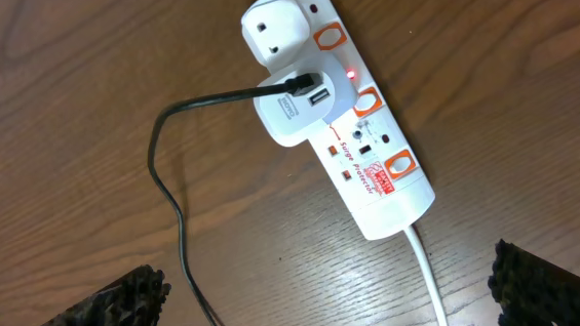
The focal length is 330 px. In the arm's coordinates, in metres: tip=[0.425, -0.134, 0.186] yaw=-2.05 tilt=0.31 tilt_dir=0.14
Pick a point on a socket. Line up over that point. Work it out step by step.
Socket: pixel (383, 173)
Spot straight below the gripper: (354, 169)
Offset right in the picture ≈ 0.022 m
Offset up in the picture ≈ -0.002 m
Picture right, in the arm's axes = (cos(yaw), sin(yaw)) = (cos(-2.05), sin(-2.05)) = (-0.461, -0.887)
Picture up, in the arm's axes = (-sin(yaw), cos(yaw)) = (0.887, -0.461)
Move = offset right × picture right + offset up × picture up = 0.022 × (-0.461, -0.887) + (-0.002) × (0.887, -0.461) = (-0.012, -0.019) m
Target = tip + move = (0.425, -0.134) + (-0.012, -0.019) = (0.413, -0.153) m
Distance to move = √((-0.012)² + (-0.019)²) = 0.022 m
Lined up before moving (within 0.02 m)? 0.022 ≥ 0.02, so no
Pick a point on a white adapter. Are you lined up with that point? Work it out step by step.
White adapter: pixel (291, 108)
Spot straight below the gripper: (354, 169)
Offset right in the picture ≈ -0.041 m
Offset up in the picture ≈ 0.047 m
Picture right, in the arm's axes = (cos(yaw), sin(yaw)) = (cos(-2.05), sin(-2.05)) = (-0.461, -0.887)
Picture up, in the arm's axes = (-sin(yaw), cos(yaw)) = (0.887, -0.461)
Move = offset right × picture right + offset up × picture up = -0.041 × (-0.461, -0.887) + 0.047 × (0.887, -0.461) = (0.061, 0.015) m
Target = tip + move = (0.425, -0.134) + (0.061, 0.015) = (0.486, -0.119) m
Distance to move = √(0.061² + 0.015²) = 0.063 m
Lined up (within 0.02 m)? 0.063 ≥ 0.02, so no
